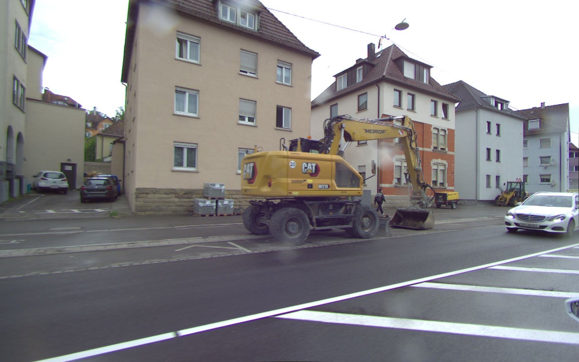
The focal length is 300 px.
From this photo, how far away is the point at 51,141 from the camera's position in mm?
24439

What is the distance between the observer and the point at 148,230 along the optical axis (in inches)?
379

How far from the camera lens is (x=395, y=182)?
24.2 meters

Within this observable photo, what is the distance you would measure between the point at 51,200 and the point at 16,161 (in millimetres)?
6279

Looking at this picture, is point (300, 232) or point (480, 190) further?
point (480, 190)

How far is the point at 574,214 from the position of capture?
10.6 meters

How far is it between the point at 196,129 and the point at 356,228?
34.4ft

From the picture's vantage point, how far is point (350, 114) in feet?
34.0

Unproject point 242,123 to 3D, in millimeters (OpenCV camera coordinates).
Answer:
(-2853, -3314, 17161)

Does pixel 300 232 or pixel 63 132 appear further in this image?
pixel 63 132

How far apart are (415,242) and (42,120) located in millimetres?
29209

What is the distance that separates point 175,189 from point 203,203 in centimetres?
186

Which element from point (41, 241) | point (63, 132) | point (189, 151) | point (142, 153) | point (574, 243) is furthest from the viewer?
point (63, 132)

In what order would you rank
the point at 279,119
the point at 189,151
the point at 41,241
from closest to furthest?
1. the point at 41,241
2. the point at 189,151
3. the point at 279,119

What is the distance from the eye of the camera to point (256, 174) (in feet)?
27.2

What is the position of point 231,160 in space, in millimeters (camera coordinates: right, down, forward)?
(-3420, -1214, 16809)

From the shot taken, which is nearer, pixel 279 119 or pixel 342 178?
pixel 342 178

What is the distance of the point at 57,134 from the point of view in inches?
974

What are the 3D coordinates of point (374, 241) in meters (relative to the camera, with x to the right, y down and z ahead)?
(2.34, 1.58, 8.39)

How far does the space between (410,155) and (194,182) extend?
10724 millimetres

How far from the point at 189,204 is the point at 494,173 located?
111ft

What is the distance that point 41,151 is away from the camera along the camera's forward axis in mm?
23998

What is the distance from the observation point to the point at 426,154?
86.5ft
